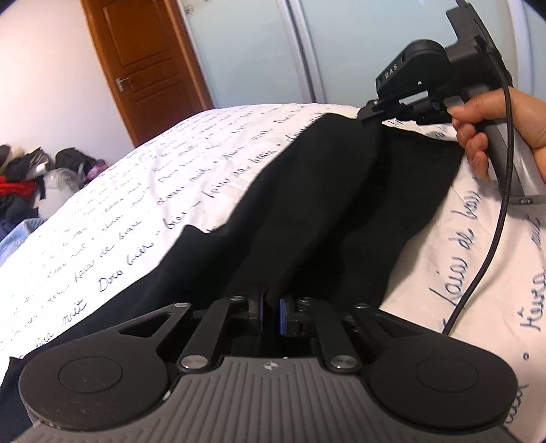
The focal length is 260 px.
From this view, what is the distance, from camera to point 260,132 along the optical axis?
0.393 metres

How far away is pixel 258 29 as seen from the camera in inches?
31.09

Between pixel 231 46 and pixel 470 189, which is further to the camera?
pixel 231 46

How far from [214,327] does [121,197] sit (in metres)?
0.403

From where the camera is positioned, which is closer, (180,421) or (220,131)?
(180,421)

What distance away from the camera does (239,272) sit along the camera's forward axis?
0.176m

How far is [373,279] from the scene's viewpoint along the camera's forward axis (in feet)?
0.481

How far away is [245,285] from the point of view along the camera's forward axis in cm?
16.7

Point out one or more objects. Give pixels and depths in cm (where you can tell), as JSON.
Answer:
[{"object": "black pants", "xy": [306, 210]}, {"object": "brown door", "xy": [144, 60], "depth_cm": 182.7}, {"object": "black cable", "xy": [496, 241]}, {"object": "bed", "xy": [137, 190], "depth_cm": 38.4}]

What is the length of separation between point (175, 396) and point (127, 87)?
2607 millimetres

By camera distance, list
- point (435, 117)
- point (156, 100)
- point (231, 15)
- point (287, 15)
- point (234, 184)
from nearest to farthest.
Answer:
point (435, 117) → point (234, 184) → point (287, 15) → point (231, 15) → point (156, 100)

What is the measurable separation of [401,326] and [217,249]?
136mm

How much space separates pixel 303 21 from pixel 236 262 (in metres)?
0.870

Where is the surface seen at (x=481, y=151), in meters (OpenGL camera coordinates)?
(0.177, 0.065, -0.150)

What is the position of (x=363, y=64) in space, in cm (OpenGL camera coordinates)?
(29.2, 51.2, -62.5)

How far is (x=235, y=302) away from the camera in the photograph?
4.09 inches

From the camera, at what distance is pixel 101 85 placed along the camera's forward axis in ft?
5.538

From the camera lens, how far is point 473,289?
116 millimetres
